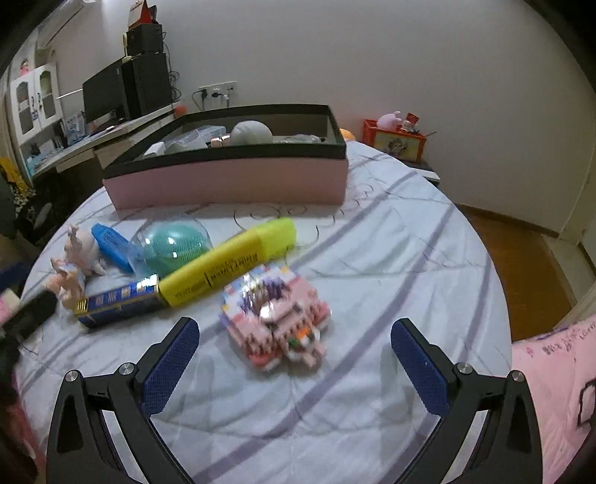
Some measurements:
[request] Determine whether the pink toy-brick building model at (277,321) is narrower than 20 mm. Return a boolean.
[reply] false
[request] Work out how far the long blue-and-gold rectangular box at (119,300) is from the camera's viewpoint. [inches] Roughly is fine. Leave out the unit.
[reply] 5
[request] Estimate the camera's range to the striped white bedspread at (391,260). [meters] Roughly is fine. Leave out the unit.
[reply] 0.16
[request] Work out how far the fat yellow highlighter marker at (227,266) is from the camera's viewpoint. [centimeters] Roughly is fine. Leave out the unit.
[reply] 14
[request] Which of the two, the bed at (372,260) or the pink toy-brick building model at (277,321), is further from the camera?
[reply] bed
